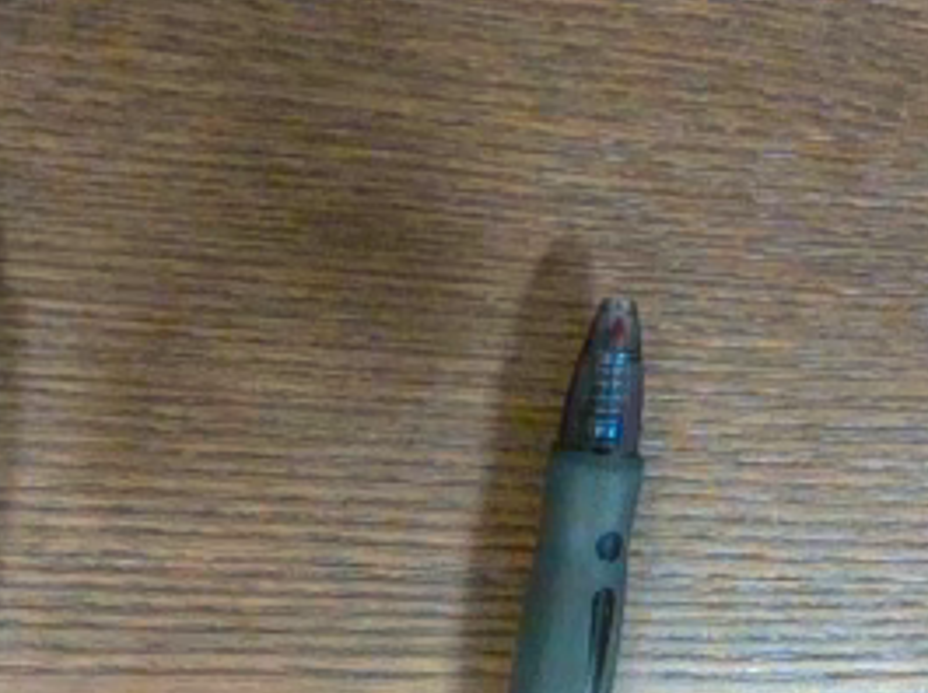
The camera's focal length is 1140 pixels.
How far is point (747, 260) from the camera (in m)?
0.132
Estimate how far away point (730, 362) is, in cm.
13.4
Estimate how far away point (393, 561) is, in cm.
13.4
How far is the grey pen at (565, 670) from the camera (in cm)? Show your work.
Physical size ≈ 1.0 cm
Edges: (517, 663), (611, 677)
Size in pixels = √((611 − 517)² + (677 − 663)²) = 95 px
Distance = focal length × physical size ÷ size in pixels = 1140 × 1.0 ÷ 95 = 12.0 cm
